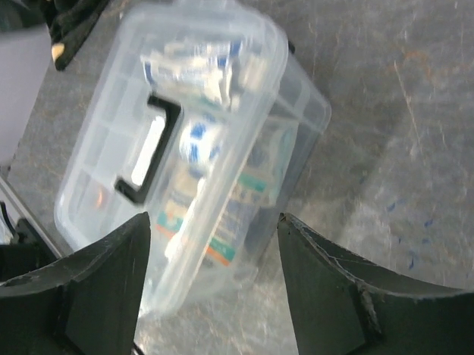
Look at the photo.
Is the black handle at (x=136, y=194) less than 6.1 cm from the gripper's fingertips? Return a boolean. False
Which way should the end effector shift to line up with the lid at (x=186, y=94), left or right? Confirmed: left.
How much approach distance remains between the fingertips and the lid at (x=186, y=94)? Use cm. 11.1 cm from the fingertips.
